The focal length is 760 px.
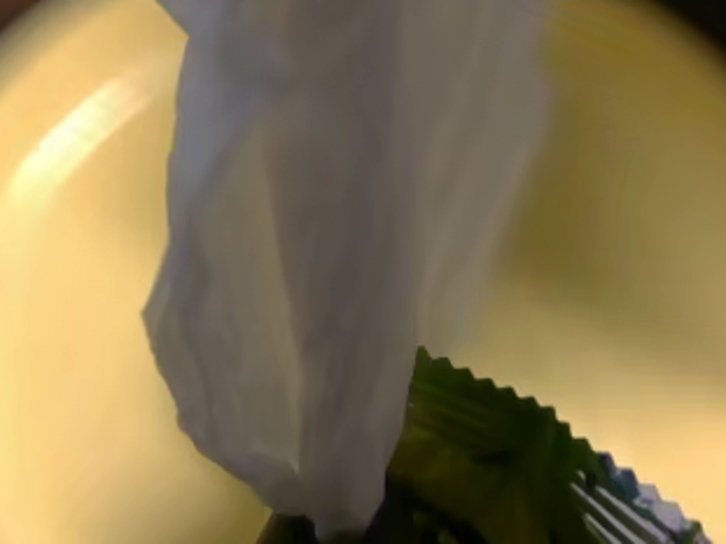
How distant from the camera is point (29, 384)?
0.521 feet

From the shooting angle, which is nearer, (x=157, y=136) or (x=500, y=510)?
(x=500, y=510)

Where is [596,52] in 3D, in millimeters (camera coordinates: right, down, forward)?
(41, -38, 133)

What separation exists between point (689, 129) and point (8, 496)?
0.504 ft

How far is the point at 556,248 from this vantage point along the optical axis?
136mm

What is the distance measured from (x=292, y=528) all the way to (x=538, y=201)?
79 millimetres

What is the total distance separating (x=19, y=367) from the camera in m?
0.158

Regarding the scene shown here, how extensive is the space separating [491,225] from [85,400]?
9.1 centimetres

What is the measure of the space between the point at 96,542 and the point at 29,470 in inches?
0.84

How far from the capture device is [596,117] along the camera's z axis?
134 millimetres

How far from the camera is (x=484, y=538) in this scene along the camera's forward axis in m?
0.091

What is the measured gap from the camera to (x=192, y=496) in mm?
153

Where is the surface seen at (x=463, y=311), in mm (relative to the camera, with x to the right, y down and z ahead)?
(18, 7, 137)

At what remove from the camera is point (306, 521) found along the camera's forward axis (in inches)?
3.28

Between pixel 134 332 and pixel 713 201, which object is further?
pixel 134 332

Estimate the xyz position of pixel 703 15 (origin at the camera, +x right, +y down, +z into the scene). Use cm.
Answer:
(5.7, -4.3, 12.9)

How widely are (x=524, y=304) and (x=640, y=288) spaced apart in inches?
0.79

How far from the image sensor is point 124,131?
14.9cm

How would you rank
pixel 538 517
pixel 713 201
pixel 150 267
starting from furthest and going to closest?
pixel 150 267 > pixel 713 201 > pixel 538 517

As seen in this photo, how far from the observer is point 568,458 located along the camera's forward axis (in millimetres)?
91

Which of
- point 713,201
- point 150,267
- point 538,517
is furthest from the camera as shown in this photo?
point 150,267

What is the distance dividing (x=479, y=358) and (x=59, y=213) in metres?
0.089
